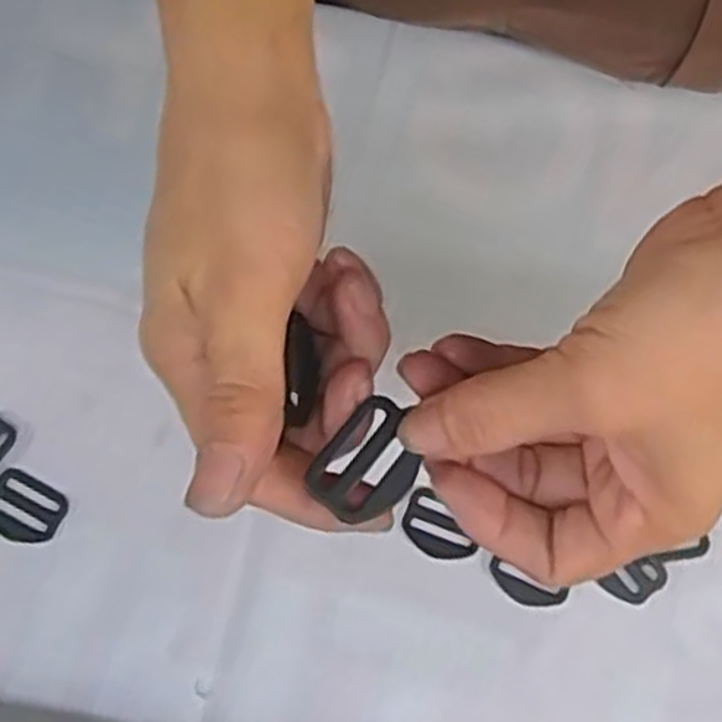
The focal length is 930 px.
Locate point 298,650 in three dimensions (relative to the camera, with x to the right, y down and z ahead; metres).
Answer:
(-0.023, 0.111, 0.382)

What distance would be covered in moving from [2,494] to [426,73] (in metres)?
0.26

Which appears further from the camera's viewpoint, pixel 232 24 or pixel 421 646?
pixel 421 646

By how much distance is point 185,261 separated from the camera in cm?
22.7

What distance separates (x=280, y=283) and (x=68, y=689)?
0.756ft

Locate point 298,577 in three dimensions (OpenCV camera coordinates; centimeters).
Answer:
(-2.4, 8.5, 38.9)

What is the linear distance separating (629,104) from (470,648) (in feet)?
0.82

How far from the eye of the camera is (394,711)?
0.38m

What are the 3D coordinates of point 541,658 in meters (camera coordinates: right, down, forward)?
(0.071, 0.114, 0.377)

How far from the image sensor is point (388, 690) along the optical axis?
0.38 m

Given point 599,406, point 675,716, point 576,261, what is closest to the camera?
point 599,406

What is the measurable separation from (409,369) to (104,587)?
0.20 meters

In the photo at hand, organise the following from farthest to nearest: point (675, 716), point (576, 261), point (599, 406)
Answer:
point (576, 261)
point (675, 716)
point (599, 406)

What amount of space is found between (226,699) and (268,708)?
1.7 centimetres

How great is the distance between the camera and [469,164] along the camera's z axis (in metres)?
0.43

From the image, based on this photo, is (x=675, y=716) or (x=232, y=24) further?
(x=675, y=716)

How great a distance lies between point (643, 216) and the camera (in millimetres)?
410

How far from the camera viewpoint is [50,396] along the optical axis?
41.0 cm

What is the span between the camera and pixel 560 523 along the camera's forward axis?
25.1 centimetres

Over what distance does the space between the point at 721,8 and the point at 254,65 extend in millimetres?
183

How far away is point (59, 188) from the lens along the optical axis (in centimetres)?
43.6

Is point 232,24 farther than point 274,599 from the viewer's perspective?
No

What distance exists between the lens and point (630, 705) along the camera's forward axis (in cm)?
37.1
